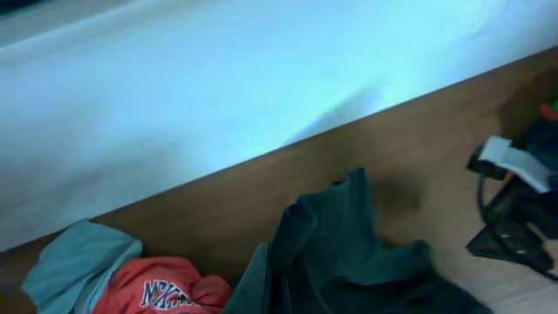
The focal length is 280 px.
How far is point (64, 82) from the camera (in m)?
0.350
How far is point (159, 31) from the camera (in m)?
0.338
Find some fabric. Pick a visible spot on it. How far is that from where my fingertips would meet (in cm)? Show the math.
Where the fingertips would meet: at (276, 257), depth ~ 9.5 cm
Fabric: at (158, 284), depth ~ 45.7 cm
Ahead = object depth - fingertip depth = 45.7 - 9.5 = 36.2 cm
Right of the fingertips ~ -19.7 cm
Down from the fingertips ~ 17.3 cm
Distance = sqrt(ahead**2 + right**2 + down**2) = sqrt(36.2**2 + (-19.7)**2 + 17.3**2) = 44.7 cm
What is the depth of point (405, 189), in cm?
54.9
